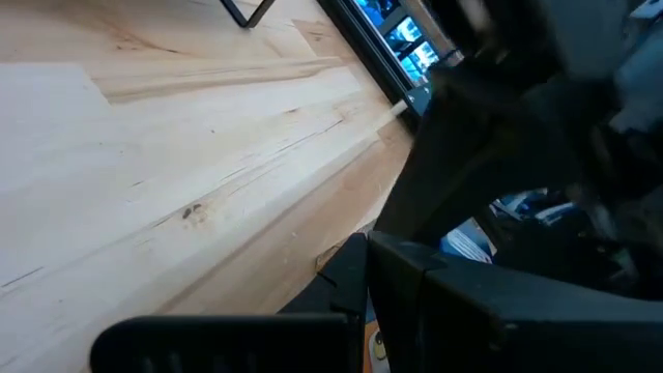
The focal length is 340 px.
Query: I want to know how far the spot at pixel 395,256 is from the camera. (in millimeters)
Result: 73
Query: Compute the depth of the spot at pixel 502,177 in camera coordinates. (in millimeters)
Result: 110
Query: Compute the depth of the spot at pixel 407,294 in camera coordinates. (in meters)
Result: 0.064
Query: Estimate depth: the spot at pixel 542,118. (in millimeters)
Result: 102
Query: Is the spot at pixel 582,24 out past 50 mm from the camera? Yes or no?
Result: yes
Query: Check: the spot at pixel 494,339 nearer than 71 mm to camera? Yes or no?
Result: yes
